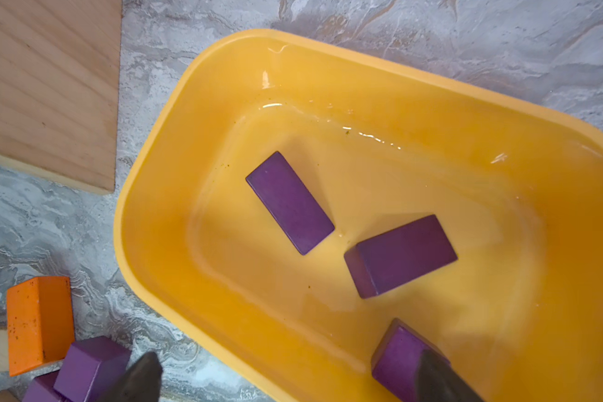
Sideways bump of the dark purple bar at [400, 348] with the gripper: leading edge is right or left, camera view? -> right
Knock the dark purple bar at [400, 348] into the purple brick at [284, 194]: which way does the purple brick at [284, 194] go on camera, left or right? -> left
If this image were a map with north pointing up, which of the purple brick at [284, 194] or the dark purple bar at [400, 348] would lie further north? -> the purple brick
